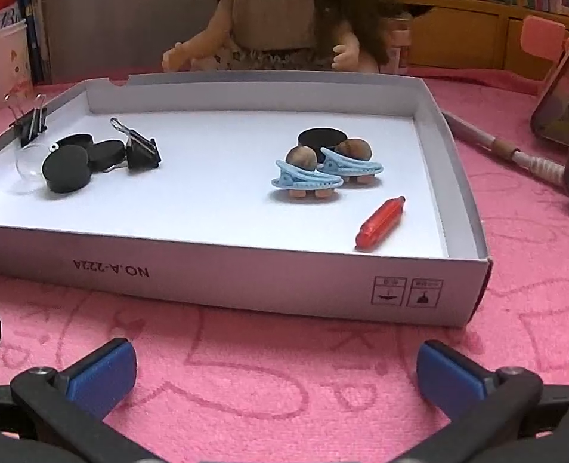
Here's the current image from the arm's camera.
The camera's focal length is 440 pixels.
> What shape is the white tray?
Rectangular, with raised sides
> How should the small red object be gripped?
Gently, across its narrow middle
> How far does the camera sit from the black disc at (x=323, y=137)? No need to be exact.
292 mm
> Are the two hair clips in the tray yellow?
No, the two hair clips are light blue.
